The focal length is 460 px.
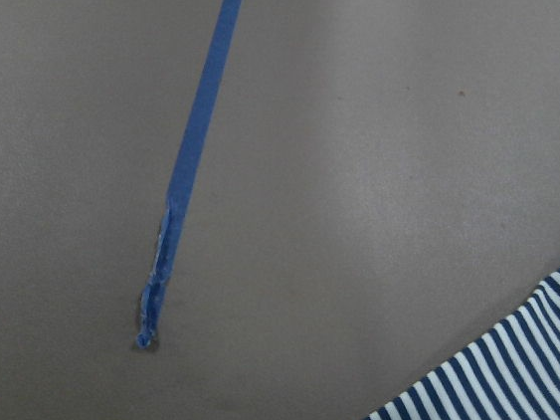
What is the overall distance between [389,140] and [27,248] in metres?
0.16

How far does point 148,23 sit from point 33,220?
118mm

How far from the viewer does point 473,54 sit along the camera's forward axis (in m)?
0.24

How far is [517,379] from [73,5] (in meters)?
0.27

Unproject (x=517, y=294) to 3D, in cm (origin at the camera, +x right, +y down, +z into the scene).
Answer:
(9.5, 3.4, 18.2)

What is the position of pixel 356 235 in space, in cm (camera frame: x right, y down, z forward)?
(3.2, 1.1, 19.1)

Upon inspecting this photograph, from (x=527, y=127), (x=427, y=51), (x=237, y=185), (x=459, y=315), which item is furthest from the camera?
(x=427, y=51)

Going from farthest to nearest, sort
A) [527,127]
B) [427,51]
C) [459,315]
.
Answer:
[427,51], [527,127], [459,315]

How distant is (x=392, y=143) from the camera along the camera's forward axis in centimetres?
21.3

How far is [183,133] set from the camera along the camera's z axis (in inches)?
8.31

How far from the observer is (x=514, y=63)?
239 millimetres

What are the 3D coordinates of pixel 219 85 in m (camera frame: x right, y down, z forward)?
(-0.029, -0.060, 0.225)

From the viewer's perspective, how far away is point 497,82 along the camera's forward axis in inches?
9.17

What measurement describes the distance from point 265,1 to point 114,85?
3.65 inches

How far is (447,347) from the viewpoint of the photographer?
0.562 feet

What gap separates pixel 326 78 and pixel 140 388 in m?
0.16

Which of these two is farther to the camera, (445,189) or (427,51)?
(427,51)

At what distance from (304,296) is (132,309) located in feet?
0.21

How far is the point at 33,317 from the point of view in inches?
6.73

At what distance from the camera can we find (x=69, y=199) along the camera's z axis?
0.19 m

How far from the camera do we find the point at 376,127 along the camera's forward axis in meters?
0.22

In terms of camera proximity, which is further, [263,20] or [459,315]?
[263,20]

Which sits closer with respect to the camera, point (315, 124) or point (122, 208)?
point (122, 208)
